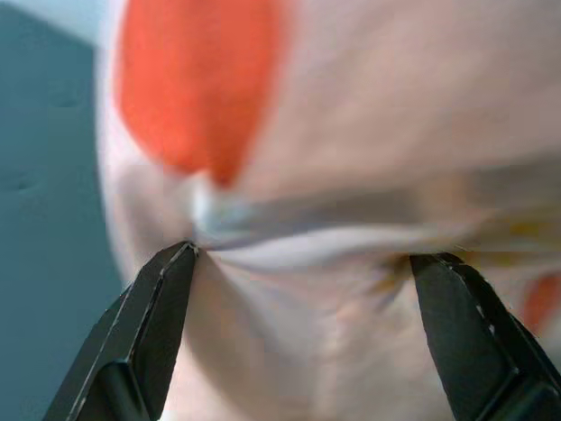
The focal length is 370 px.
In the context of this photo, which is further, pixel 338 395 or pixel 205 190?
pixel 338 395

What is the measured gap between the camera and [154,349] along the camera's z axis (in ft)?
0.237

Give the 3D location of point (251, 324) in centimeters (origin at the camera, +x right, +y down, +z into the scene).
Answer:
(-0.9, 3.4, 11.1)

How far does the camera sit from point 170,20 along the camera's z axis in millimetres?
65

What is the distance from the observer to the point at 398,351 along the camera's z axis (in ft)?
0.373

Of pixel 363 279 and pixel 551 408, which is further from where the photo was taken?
pixel 363 279

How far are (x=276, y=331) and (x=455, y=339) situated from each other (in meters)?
0.052

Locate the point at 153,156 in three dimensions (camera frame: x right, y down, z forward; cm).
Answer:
(-3.2, -1.4, 9.2)

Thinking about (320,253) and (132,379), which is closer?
(132,379)

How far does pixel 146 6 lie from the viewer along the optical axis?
2.52 inches

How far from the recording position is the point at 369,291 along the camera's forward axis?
0.321 ft

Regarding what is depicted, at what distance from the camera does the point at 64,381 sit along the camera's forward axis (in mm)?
63

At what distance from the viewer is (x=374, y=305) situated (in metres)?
0.101

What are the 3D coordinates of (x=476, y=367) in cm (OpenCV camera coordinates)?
(4.3, 3.5, 8.1)

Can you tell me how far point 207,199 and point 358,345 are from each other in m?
0.064

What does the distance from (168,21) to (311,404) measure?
112mm

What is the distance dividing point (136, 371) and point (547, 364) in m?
0.079

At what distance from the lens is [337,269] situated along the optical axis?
3.70 inches

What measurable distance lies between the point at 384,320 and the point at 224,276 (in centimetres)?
5.0

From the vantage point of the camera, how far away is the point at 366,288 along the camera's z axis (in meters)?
0.097
